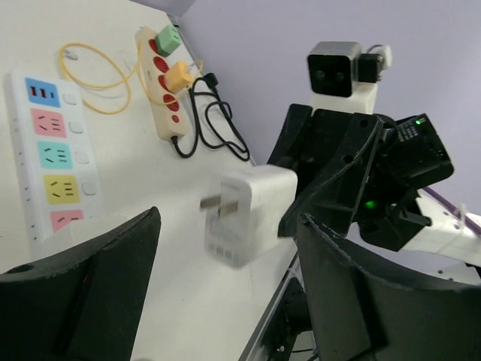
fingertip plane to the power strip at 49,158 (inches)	5.7
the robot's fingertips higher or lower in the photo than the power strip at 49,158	lower
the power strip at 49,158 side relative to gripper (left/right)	left
